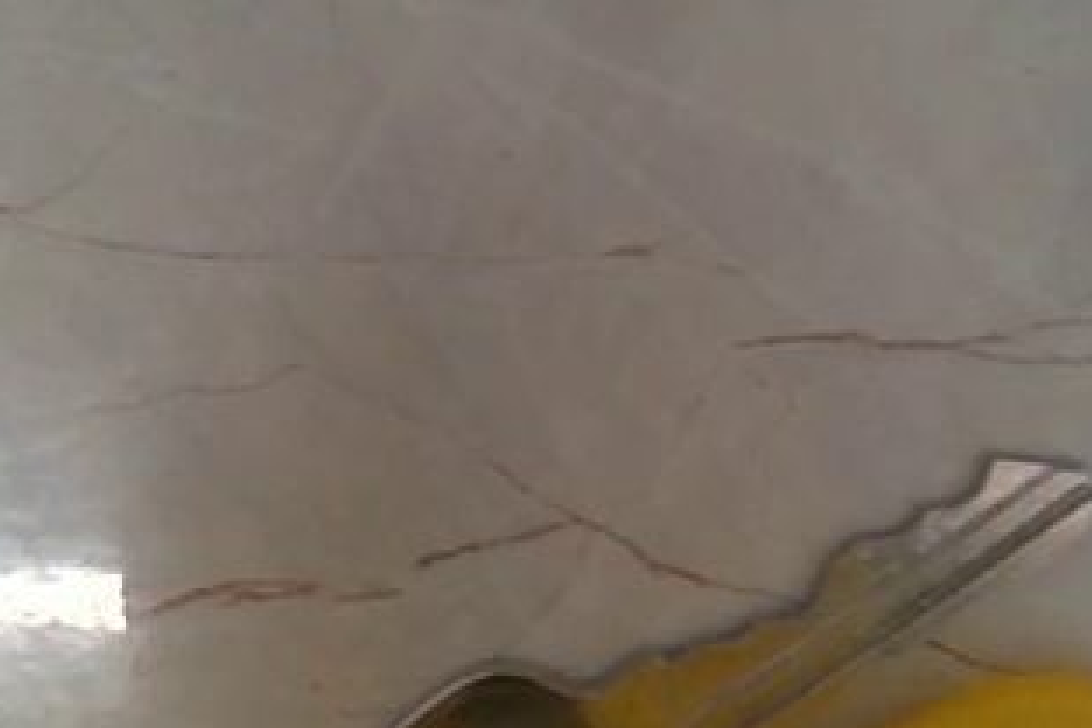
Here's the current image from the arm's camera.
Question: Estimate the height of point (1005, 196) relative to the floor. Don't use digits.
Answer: Zero centimetres.

